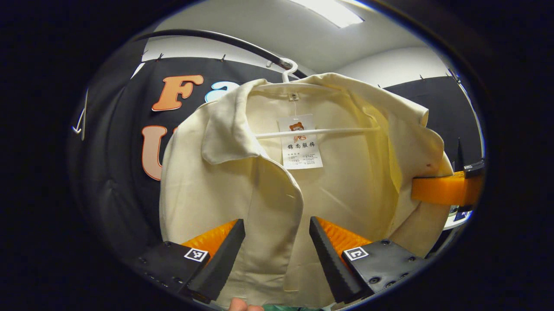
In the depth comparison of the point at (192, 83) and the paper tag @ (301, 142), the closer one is the paper tag @ (301, 142).
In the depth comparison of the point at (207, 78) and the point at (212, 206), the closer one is the point at (212, 206).
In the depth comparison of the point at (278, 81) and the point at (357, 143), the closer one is the point at (357, 143).
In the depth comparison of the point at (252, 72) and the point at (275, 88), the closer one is the point at (275, 88).
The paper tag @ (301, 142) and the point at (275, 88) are 10.9 cm apart.
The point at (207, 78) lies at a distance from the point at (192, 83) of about 10.2 cm.
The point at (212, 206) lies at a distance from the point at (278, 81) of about 105.7 cm.
